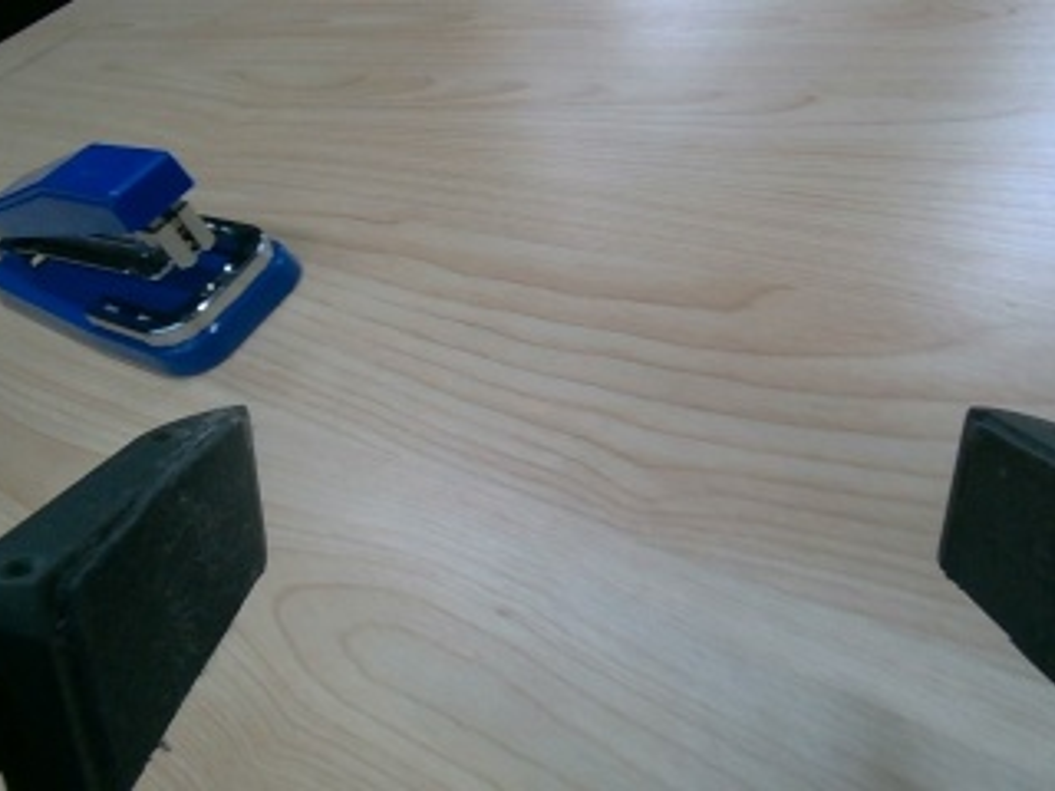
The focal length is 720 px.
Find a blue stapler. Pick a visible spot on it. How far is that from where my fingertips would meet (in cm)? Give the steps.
Where the fingertips would meet: at (599, 436), depth: about 11.2 cm
Blue stapler: at (156, 278), depth: about 22.2 cm
Forward = object depth - fingertip depth = 22.2 - 11.2 = 11.0 cm
Right of the fingertips: about -12.9 cm
Down from the fingertips: about -4.3 cm
Straight-line distance = sqrt(forward^2 + right^2 + down^2) = sqrt(11.0^2 + (-12.9)^2 + (-4.3)^2) = 17.5 cm
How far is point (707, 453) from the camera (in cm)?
16.7
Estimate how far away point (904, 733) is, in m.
0.122
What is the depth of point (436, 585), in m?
0.160
